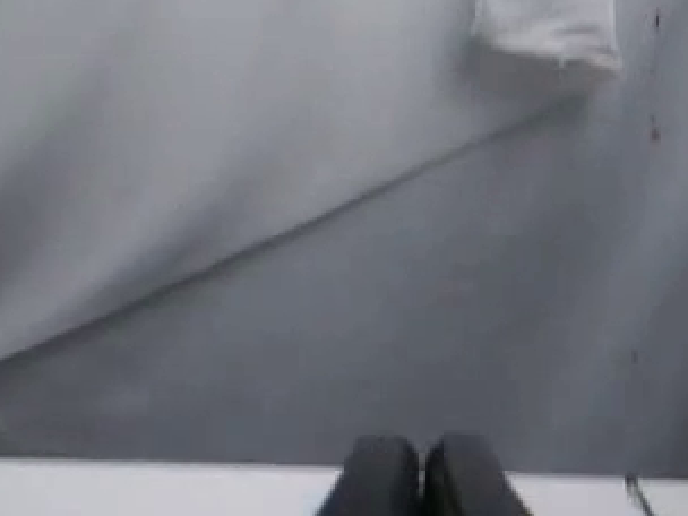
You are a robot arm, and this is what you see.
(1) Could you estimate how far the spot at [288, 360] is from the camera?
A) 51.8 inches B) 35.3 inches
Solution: A
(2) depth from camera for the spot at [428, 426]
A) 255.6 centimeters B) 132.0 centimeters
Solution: B
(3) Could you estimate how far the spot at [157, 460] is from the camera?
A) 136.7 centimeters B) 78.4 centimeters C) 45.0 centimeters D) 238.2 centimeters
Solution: A
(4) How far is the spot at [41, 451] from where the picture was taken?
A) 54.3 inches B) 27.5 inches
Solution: A
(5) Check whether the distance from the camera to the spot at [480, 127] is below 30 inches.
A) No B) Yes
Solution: A
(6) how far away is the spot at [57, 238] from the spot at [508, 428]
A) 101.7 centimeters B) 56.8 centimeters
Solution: B
